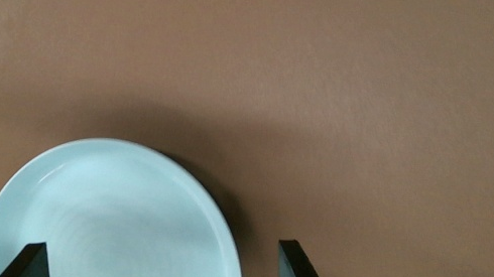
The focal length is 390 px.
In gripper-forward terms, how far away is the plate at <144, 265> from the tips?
approx. 9.6 centimeters

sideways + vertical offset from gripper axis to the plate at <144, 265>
1.9 centimeters left and 6.1 centimeters down

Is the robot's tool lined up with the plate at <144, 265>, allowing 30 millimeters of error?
no

